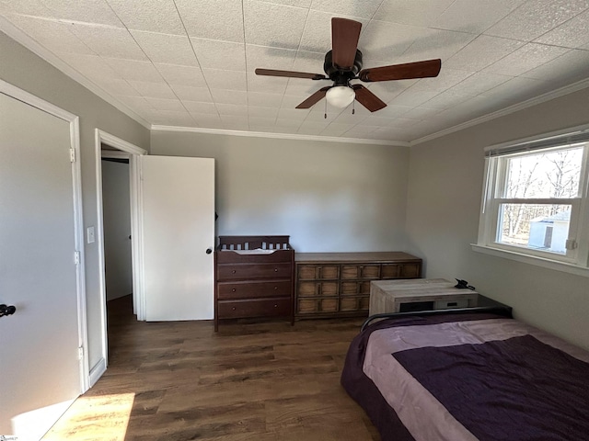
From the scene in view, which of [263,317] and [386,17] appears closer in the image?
[386,17]

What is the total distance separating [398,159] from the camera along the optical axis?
388 centimetres

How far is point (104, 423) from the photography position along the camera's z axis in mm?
1712

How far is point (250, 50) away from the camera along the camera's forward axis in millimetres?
1571

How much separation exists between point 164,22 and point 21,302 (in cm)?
176

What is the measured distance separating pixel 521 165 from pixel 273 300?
2891mm

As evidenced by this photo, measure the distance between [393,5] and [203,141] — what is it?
2.80m

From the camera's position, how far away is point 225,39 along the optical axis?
1.47 meters

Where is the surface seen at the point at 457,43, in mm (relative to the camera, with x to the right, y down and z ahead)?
(928, -1007, 1438)

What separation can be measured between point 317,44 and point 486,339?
2.30 meters

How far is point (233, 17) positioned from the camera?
129 centimetres

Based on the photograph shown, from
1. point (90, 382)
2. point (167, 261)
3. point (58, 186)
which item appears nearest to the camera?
point (58, 186)

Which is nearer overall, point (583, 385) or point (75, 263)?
point (583, 385)

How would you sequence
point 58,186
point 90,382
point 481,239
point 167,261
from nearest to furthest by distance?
point 58,186
point 90,382
point 481,239
point 167,261

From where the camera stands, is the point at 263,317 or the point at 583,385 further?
the point at 263,317

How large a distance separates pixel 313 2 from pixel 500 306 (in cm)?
284

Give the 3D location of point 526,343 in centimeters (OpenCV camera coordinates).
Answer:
(165, 87, 180)

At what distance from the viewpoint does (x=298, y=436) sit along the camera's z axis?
1646mm

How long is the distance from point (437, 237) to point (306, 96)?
7.97ft

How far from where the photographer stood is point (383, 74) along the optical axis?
137 centimetres

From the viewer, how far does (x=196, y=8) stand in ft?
4.02

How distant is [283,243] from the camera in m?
3.62

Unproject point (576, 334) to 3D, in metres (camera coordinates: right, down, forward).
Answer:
(2.07, 0.84, 1.86)
